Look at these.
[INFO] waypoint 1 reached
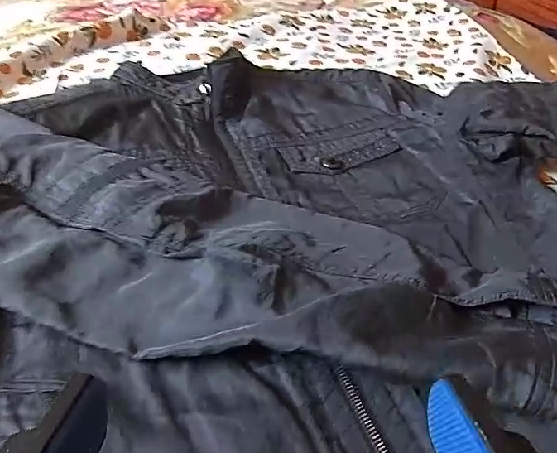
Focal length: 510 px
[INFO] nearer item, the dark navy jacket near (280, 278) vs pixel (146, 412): Pixel (146, 412)
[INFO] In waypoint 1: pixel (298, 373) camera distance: 24.4 centimetres
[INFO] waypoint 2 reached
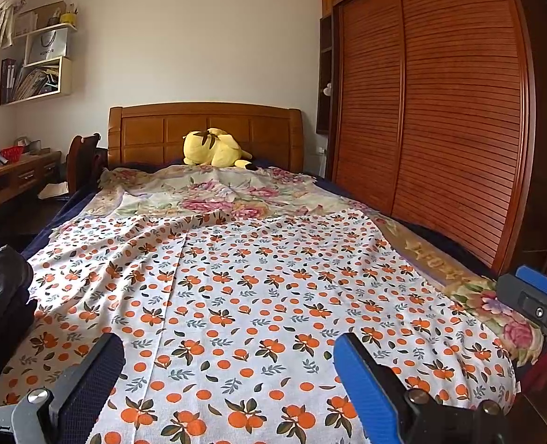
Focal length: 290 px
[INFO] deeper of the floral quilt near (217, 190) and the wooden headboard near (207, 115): The wooden headboard
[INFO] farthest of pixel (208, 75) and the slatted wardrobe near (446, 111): Pixel (208, 75)
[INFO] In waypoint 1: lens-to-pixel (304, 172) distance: 43.1 centimetres
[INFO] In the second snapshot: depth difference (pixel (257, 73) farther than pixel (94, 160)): 49.7 centimetres
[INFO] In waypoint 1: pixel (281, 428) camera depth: 21.3 centimetres
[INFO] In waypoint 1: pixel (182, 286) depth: 30.0 centimetres
